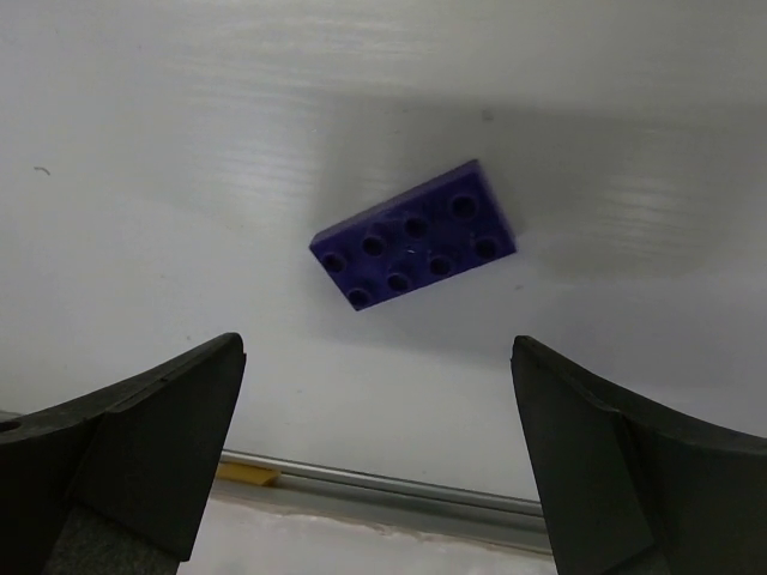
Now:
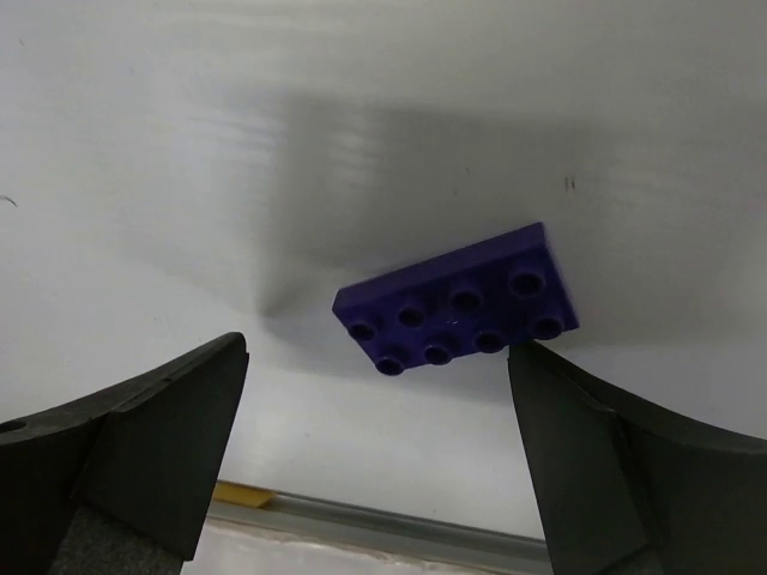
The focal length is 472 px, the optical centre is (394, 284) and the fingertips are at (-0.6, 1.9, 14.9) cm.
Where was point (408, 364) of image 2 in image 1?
[376, 296]
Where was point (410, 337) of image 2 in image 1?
[375, 267]
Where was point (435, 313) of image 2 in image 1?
[393, 241]
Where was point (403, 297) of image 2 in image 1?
[366, 228]
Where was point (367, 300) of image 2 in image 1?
[335, 231]
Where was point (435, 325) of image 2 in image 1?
[394, 254]
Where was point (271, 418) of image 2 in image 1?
[265, 379]
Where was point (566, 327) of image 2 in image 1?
[504, 250]
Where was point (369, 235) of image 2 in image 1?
[337, 175]
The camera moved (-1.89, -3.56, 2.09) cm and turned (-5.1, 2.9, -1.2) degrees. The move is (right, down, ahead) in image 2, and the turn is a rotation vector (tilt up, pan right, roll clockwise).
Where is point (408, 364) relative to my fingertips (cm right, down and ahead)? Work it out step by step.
In image 1: (376, 296)
Lens distortion: small
With the camera's turn undone = (376, 296) rotated by (5.1, -2.9, 1.2) degrees = (352, 253)
Shift in y = 253 - 364 = -111 px
Pixels from centre = 253 - 284 = -31 px
Depth = (focal length · move down - pixels from centre · move ahead) / shift = (472 · (-3.56) - (-31) · 2.09) / (-111) = (-1680.32 - (-64.79)) / (-111) = -1615.53 / (-111) = 14.6 cm
Right of the camera = (x - centre x) · depth / focal length = (408 - 394) · 14.6 / 472 = 0.4 cm
Down from the camera = (y - centre y) · depth / focal length = (364 - 284) · 14.6 / 472 = 2.5 cm
From the fingertips = (right, down, depth) - fingertips = (0.4, 2.5, 14.6) - (-0.6, 1.9, 14.9) = (1.0, 0.6, -0.3) cm
Would closing now pinch that exact spot? yes
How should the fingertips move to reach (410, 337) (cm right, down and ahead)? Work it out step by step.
In image 1: (375, 267)
Lens distortion: small
With the camera's turn undone = (375, 267) rotated by (5.1, -2.9, 1.2) degrees = (352, 224)
Shift in y = 224 - 337 = -113 px
Pixels from centre = 224 - 284 = -60 px
Depth = (focal length · move down - pixels from centre · move ahead) / shift = (472 · (-3.56) - (-60) · 2.09) / (-113) = (-1680.32 - (-125.4)) / (-113) = -1554.92 / (-113) = 13.8 cm
Right of the camera = (x - centre x) · depth / focal length = (410 - 394) · 13.8 / 472 = 0.5 cm
Down from the camera = (y - centre y) · depth / focal length = (337 - 284) · 13.8 / 472 = 1.5 cm
From the fingertips = (right, down, depth) - fingertips = (0.5, 1.5, 13.8) - (-0.6, 1.9, 14.9) = (1.1, -0.4, -1.1) cm
Would closing now pinch that exact spot? maybe
